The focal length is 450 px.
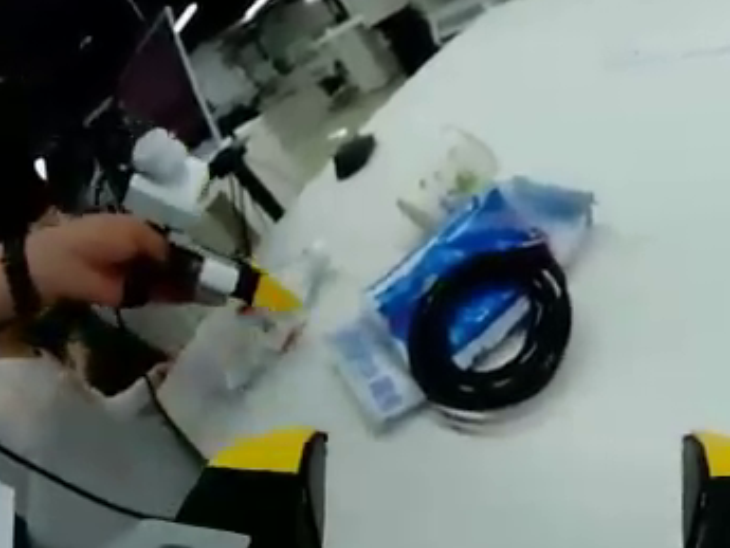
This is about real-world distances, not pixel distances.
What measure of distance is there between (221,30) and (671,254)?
5.535 metres

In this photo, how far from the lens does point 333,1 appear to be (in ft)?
14.026

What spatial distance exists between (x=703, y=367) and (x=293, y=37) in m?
5.249

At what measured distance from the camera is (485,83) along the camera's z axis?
2.041ft

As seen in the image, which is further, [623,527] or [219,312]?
[219,312]

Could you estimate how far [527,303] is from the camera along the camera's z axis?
0.267 metres

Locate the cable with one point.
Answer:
(489,312)

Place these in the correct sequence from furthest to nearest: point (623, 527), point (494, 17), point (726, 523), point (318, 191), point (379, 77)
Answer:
1. point (379, 77)
2. point (494, 17)
3. point (318, 191)
4. point (623, 527)
5. point (726, 523)

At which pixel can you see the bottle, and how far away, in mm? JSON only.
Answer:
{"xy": [240, 343], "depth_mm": 516}

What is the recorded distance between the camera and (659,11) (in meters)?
0.472

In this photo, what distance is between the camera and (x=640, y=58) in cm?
41.5

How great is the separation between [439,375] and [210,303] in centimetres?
22.3

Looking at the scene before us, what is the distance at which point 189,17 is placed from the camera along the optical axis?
14.611 ft

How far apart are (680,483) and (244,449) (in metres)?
0.182

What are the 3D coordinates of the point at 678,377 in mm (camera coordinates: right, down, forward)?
(154, 59, 184)

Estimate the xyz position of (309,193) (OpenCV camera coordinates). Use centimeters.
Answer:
(-9.2, -12.6, 71.6)

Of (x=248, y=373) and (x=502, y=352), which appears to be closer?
(x=502, y=352)

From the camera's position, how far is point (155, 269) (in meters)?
0.359

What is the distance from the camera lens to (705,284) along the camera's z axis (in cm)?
20.3
